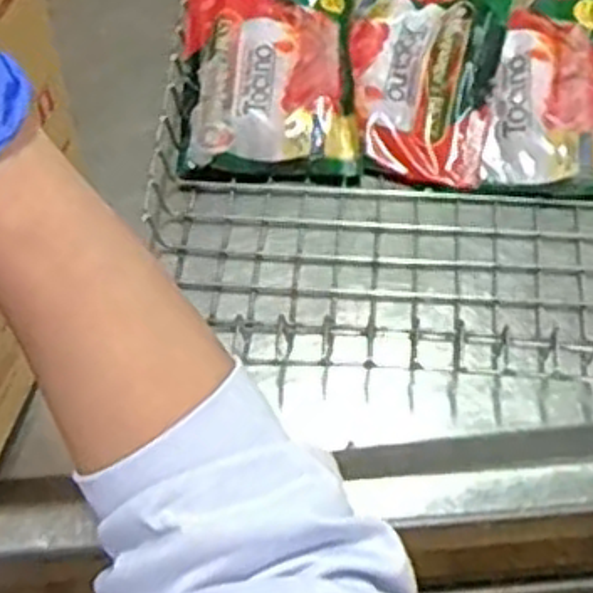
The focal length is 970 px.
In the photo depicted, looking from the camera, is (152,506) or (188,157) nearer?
(152,506)

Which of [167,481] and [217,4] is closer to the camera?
[167,481]

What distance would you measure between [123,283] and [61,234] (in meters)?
0.03

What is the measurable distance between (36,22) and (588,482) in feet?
1.27

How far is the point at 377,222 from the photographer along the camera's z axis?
64.2 centimetres

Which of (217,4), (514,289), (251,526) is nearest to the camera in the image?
(251,526)

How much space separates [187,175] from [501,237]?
21.2 centimetres

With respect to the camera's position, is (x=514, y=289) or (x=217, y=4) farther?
(x=217, y=4)

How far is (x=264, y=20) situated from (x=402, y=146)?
134 mm

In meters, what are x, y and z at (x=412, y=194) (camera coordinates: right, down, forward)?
(0.077, -0.069, 0.649)

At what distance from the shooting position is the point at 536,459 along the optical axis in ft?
1.85

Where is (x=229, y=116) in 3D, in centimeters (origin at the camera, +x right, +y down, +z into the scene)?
(-4.5, -12.1, 64.3)

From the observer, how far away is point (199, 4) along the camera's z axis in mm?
682

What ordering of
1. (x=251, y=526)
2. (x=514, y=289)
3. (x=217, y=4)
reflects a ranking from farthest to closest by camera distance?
(x=217, y=4), (x=514, y=289), (x=251, y=526)

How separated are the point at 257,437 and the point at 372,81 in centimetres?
40.0

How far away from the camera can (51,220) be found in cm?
30.4

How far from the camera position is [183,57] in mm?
662

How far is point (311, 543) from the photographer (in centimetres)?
30.7

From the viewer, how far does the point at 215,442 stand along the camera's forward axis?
30.7cm

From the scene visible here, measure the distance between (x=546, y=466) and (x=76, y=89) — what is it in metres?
0.41

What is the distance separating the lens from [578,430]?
1.888ft

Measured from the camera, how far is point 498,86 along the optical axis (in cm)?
64.5

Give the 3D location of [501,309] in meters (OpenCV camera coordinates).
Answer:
(0.126, 0.008, 0.607)
